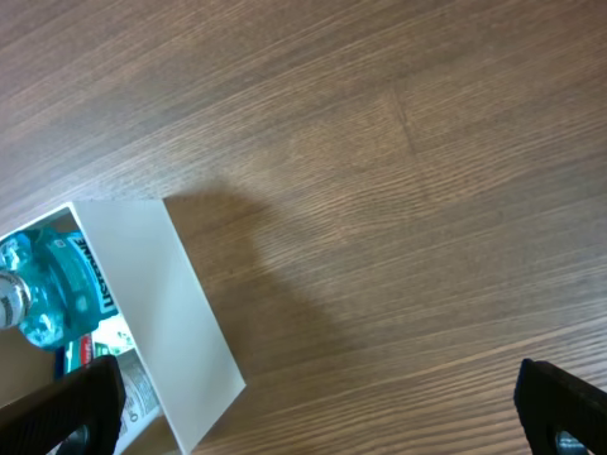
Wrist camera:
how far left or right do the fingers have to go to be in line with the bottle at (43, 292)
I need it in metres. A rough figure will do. Left 0.17 m.
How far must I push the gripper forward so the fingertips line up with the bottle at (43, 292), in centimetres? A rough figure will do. 12 cm.
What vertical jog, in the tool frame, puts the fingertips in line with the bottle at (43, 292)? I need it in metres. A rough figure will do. Down 0.06 m.
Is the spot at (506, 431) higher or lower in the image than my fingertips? Lower.
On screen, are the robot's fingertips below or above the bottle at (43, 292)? Below.
